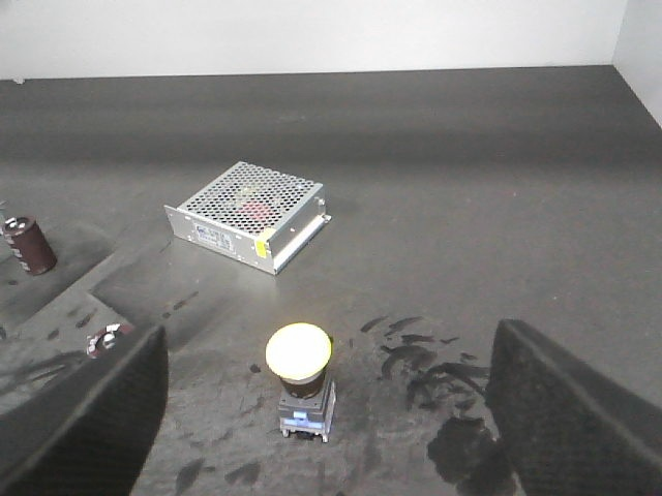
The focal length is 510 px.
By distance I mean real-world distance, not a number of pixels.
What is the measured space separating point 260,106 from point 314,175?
8.31 inches

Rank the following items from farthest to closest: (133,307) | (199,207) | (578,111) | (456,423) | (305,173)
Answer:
1. (578,111)
2. (305,173)
3. (199,207)
4. (133,307)
5. (456,423)

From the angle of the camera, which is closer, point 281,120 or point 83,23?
point 281,120

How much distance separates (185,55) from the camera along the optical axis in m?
0.844

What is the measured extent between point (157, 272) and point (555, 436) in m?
0.437

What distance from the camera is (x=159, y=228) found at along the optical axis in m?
0.534

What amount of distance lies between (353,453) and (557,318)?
19.0 cm

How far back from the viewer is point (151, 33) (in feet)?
2.716

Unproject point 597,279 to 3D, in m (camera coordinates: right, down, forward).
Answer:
(0.221, 0.039, 0.429)

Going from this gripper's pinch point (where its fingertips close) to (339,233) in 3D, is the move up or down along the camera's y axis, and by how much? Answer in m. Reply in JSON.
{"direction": "up", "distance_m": 0.029}

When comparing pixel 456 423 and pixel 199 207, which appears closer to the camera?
pixel 456 423

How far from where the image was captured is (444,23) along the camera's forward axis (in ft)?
2.486

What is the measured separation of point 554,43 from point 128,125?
627 millimetres

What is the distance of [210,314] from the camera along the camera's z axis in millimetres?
433

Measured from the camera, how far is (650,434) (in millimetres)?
74

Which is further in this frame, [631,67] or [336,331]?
[631,67]

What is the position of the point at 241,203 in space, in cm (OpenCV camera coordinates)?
(-8.5, -2.8, 49.2)

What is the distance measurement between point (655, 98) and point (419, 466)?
0.554 meters

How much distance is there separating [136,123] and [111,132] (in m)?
0.037

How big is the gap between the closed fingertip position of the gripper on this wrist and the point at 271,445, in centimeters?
24.6

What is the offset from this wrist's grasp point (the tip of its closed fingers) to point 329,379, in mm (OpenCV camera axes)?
(0, 65, 210)

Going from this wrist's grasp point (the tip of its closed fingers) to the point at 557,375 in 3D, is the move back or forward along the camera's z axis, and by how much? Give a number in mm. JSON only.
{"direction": "back", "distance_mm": 28}

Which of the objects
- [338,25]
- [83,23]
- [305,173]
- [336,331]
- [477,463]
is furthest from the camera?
[83,23]

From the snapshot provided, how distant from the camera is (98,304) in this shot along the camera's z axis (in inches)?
17.87

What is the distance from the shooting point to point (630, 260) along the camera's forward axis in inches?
17.41

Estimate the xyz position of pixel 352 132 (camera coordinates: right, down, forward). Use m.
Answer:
(0.029, -0.130, 0.665)

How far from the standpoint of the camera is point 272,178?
1.713 ft
